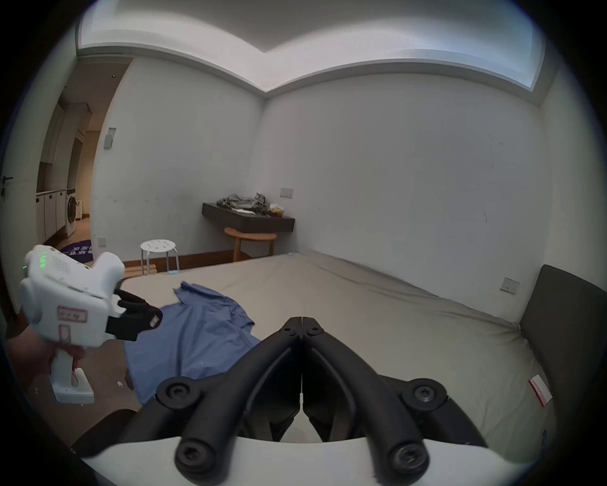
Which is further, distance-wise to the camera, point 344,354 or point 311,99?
point 311,99

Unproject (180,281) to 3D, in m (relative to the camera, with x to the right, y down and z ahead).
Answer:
(-0.574, 0.179, 0.701)

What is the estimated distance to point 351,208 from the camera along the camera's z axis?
1452 mm

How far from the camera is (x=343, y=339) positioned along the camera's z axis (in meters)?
0.572

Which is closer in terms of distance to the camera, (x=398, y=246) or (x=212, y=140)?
(x=398, y=246)

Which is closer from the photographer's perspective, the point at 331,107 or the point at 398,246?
the point at 398,246

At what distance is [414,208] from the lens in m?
1.142

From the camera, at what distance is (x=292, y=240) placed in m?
1.860

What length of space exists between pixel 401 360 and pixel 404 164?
128.6 centimetres

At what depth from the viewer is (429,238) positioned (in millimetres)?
1090

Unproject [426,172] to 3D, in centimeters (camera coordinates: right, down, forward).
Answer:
(90.1, -51.9, 105.3)

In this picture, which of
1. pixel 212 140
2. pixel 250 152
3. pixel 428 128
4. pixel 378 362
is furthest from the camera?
pixel 250 152

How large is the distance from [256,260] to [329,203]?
2.724 ft

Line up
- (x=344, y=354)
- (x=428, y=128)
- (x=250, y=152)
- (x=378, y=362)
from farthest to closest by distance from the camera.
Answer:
(x=250, y=152) > (x=428, y=128) > (x=378, y=362) > (x=344, y=354)

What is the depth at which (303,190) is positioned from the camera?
173.7 cm

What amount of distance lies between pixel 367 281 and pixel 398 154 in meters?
0.992

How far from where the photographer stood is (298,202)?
1.780 metres

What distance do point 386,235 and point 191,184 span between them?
2.054m

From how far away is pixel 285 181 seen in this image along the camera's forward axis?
6.146 ft

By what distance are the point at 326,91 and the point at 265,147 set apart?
1.006 m

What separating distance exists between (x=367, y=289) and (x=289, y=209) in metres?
1.174

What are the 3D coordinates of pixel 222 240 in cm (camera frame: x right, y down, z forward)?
(-109.2, -4.1, 225.6)

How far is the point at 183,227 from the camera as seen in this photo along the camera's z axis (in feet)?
5.885
